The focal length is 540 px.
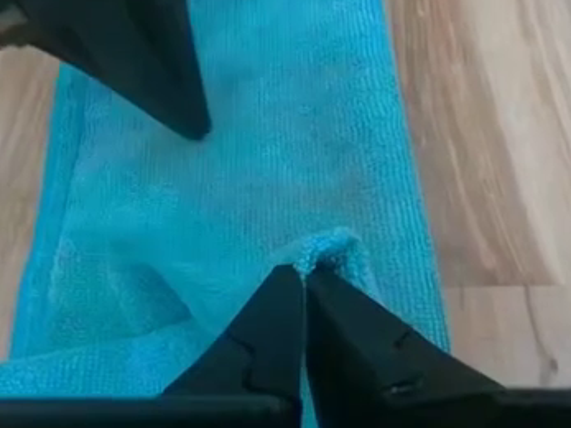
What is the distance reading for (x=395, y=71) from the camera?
20.9 cm

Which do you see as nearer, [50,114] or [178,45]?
[178,45]

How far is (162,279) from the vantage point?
7.41 inches

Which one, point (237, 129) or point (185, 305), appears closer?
point (185, 305)

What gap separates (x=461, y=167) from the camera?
0.191 m

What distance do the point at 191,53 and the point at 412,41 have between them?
9.2cm

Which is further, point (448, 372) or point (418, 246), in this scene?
point (418, 246)

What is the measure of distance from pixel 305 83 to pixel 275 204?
0.054 metres

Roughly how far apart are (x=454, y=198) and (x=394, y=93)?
0.047 meters

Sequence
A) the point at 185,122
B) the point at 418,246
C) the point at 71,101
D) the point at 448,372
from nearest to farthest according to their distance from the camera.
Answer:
the point at 448,372 < the point at 418,246 < the point at 185,122 < the point at 71,101

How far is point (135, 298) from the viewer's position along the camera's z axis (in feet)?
0.610

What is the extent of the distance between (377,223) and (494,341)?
0.163 feet

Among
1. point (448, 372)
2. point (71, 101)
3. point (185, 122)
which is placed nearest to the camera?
point (448, 372)

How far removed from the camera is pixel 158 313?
7.21 inches

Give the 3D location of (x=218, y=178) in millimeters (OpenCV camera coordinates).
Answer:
(-26, -14, 202)

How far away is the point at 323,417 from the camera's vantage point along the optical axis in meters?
0.088

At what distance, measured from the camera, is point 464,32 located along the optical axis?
0.715 ft

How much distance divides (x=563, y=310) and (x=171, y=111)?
142 mm

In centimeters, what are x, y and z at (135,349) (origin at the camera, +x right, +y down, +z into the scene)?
(-5.0, 4.5, 17.6)

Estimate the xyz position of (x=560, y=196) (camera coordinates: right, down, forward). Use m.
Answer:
(0.089, -0.006, 0.180)

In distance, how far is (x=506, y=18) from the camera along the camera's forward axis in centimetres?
21.7

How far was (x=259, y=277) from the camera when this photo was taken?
0.180 metres

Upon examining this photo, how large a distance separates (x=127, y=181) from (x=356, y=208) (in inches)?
3.55
